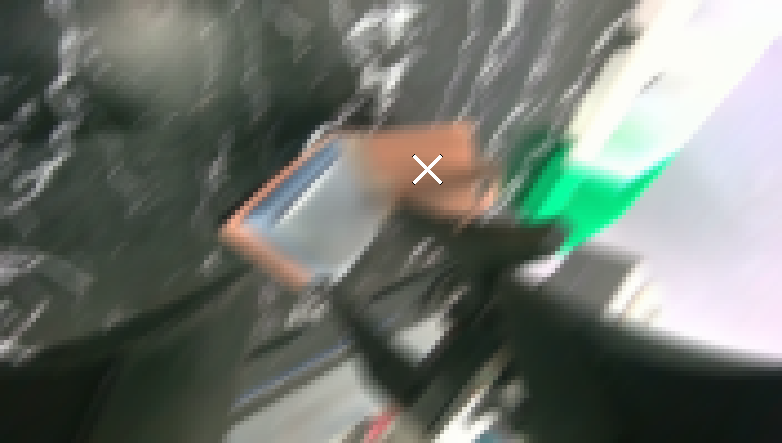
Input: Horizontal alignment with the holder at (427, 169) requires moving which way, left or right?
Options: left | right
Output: right
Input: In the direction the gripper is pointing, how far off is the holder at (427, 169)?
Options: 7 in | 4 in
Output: 4 in
